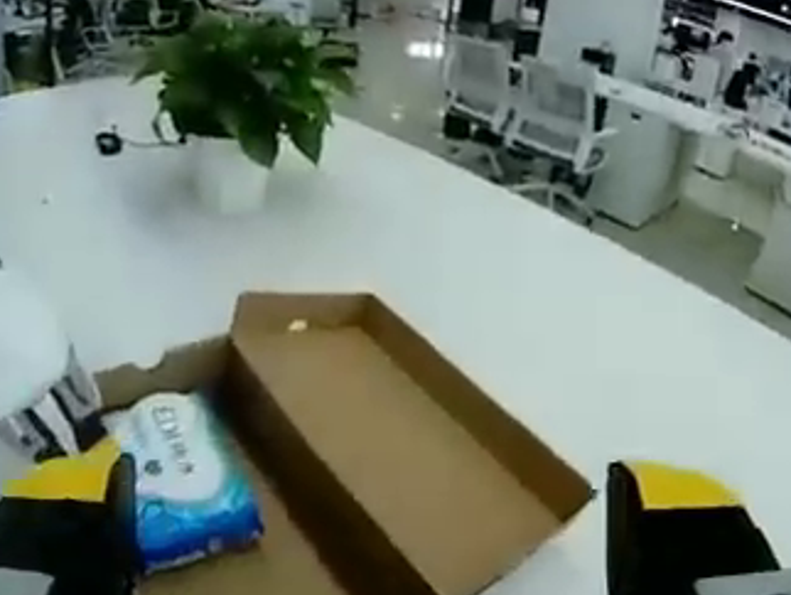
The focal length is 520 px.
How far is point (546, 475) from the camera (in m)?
0.362
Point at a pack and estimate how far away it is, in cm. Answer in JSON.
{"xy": [183, 483], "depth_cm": 32.8}
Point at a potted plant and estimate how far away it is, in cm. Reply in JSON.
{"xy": [244, 89], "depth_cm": 74.1}
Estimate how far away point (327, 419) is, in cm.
37.7
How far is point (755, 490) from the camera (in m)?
0.391
